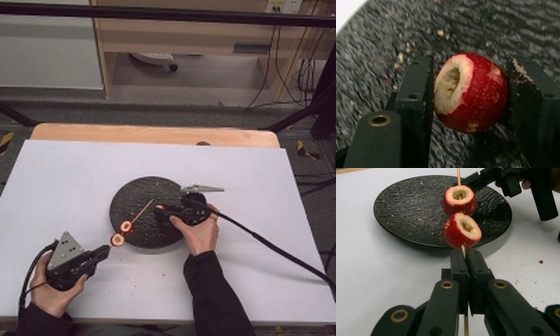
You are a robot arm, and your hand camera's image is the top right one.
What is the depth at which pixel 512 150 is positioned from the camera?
11.2 cm

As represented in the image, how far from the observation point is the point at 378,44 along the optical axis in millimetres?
178

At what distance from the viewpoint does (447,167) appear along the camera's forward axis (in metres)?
0.12

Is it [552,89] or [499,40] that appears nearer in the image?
[552,89]

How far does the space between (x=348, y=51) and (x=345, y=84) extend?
2.5cm

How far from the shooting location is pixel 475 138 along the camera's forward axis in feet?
0.40

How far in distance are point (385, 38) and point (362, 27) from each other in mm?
21

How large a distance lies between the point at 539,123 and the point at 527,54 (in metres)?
0.06

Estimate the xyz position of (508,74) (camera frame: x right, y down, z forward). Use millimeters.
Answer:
(23, -4, 102)

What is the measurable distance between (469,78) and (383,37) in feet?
0.35

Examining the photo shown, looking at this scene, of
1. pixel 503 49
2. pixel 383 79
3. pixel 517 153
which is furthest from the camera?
pixel 383 79

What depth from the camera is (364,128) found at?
65 millimetres

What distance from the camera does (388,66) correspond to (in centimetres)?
16.7

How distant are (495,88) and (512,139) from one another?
0.03 meters

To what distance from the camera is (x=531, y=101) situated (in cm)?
7.8

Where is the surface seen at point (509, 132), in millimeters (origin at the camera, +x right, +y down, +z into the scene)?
(26, 20, 115)

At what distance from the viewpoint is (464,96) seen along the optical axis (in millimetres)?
89

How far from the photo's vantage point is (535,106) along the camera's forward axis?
7.5cm

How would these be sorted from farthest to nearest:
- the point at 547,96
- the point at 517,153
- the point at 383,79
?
the point at 383,79
the point at 517,153
the point at 547,96

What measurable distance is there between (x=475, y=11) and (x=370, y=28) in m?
0.08

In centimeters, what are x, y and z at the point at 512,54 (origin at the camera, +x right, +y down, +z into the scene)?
(3.3, -1.5, 13.3)

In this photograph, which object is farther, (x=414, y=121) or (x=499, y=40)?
(x=499, y=40)

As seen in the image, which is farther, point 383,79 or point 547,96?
point 383,79
